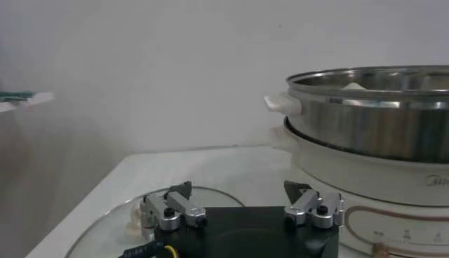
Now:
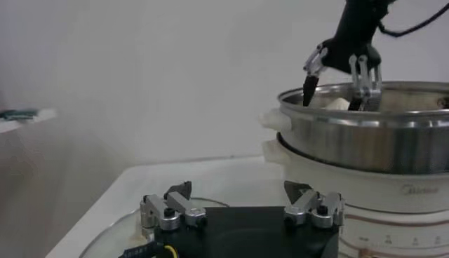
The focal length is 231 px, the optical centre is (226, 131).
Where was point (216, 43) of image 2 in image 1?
[220, 25]
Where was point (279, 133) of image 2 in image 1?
[287, 119]
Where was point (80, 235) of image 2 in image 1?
[75, 222]
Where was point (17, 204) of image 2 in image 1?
[15, 190]
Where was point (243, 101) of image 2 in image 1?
[248, 88]
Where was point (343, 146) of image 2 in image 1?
[359, 130]
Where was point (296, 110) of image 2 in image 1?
[307, 92]
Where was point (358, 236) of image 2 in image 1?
[372, 230]
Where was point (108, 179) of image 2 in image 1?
[107, 167]
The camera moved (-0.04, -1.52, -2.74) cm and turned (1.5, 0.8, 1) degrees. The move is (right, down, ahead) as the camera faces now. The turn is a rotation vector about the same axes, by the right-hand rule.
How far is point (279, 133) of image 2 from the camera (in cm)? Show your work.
Match in image 1: (287, 119)
Lens distortion: small
Corrected for the turn = (287, 119) rotated by (-1.5, -0.8, -1) degrees = (283, 124)
Shift in y = 124 − 133 = -9 px, too small to triangulate
Estimated depth ≈ 41.2 cm
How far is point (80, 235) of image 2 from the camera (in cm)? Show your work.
Match in image 1: (75, 222)
Lens distortion: small
Corrected for the turn = (75, 222) rotated by (-1.5, -0.8, -1) degrees = (70, 233)
Shift in x = 70 − 80 = -10 px
Pixels from centre = 70 − 226 = -156 px
Depth = (focal length × move right − pixels from centre × move ahead) ÷ shift = (231 × (-0.04) − (-156) × (-2.74)) ÷ (-10) = (-9.24 − 427.44) ÷ (-10) = -436.68 ÷ (-10) = 43.7 cm
